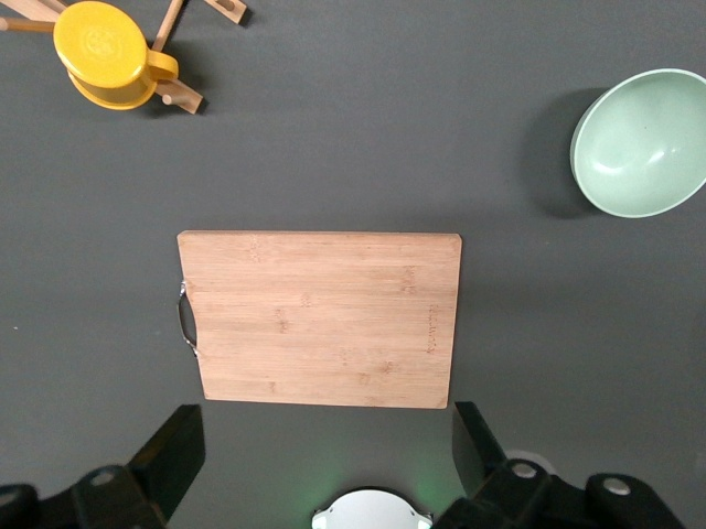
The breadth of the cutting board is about 329 mm.
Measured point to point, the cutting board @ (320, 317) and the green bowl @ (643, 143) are 398 mm apart.
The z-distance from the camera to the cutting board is 527 mm.
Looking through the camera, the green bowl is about 433 mm away.
